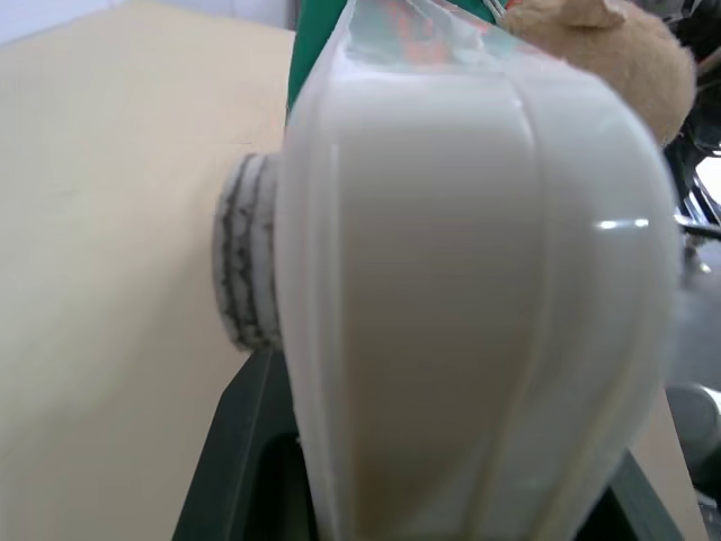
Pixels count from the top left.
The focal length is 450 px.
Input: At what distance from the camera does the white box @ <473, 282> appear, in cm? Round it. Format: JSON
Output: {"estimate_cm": 6}
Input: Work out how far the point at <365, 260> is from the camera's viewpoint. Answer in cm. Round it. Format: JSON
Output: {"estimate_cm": 6}
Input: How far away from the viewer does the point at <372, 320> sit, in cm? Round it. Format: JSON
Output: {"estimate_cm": 6}
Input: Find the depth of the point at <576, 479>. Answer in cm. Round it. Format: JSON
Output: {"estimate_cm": 7}
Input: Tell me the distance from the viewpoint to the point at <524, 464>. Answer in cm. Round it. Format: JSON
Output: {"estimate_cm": 7}
